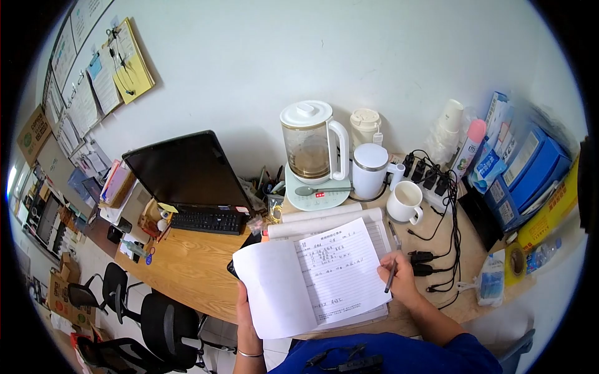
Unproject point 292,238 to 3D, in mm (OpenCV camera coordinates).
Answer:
(-21, 132, 461)

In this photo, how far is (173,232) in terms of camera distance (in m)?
0.770

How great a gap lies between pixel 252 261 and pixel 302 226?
15.6 cm

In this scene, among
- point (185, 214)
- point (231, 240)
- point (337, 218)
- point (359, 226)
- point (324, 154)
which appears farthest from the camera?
point (185, 214)

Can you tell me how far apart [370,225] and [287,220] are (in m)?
0.214

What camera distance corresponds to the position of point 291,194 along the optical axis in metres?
0.539

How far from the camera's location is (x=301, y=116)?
16.93 inches

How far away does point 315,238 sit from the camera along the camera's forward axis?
1.432 feet

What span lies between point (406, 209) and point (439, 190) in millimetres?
145

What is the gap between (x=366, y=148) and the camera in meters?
0.445

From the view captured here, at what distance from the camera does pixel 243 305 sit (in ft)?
1.098

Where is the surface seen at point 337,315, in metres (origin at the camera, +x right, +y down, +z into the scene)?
(0.075, 0.272, 0.325)

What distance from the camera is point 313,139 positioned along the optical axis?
0.501 meters

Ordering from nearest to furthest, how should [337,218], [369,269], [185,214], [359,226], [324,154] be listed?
[369,269] → [359,226] → [337,218] → [324,154] → [185,214]

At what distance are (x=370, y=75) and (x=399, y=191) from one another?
321mm

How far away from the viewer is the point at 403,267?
31.7 centimetres

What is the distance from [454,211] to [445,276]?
0.178 meters

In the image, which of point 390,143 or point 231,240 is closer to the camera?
point 390,143

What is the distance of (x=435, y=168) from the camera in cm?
41.9

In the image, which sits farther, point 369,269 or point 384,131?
point 384,131

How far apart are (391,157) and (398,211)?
0.216m

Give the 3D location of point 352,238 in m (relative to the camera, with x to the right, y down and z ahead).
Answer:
(0.116, 0.123, 0.415)

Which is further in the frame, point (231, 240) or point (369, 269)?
point (231, 240)
